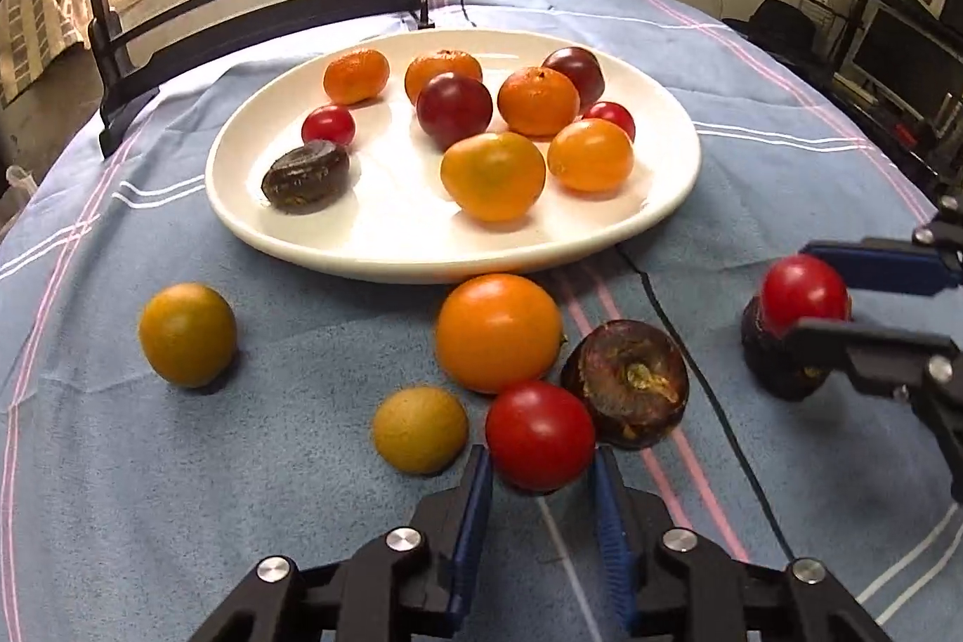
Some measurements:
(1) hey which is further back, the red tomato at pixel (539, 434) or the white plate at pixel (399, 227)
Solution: The white plate.
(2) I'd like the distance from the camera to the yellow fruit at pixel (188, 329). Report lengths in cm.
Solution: 11.0 cm.
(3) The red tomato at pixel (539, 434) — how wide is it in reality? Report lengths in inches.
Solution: 1.1 in.
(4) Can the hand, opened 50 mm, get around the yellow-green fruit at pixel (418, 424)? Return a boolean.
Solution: True
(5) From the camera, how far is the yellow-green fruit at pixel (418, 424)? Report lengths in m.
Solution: 0.111 m.
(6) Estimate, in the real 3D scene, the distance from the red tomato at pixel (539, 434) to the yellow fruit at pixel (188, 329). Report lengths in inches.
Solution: 4.8 in.
